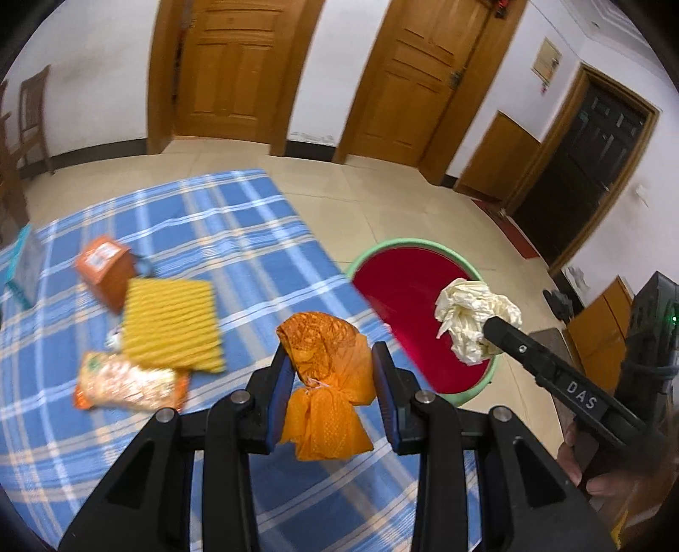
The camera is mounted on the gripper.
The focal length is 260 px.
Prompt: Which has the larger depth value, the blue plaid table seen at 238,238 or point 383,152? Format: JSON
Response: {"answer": "point 383,152"}

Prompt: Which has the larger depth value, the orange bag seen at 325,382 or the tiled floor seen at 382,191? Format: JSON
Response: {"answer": "tiled floor"}

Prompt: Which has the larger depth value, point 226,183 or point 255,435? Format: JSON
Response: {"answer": "point 226,183"}

